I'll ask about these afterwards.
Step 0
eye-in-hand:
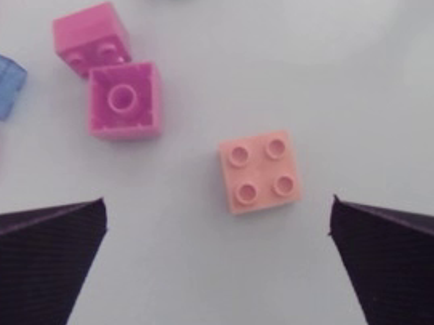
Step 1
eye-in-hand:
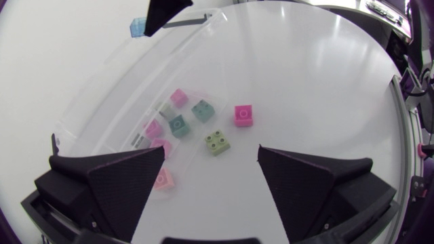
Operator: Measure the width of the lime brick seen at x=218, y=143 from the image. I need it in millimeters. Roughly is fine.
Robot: about 30 mm
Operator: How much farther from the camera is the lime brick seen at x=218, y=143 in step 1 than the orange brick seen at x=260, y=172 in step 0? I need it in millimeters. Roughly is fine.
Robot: 91 mm
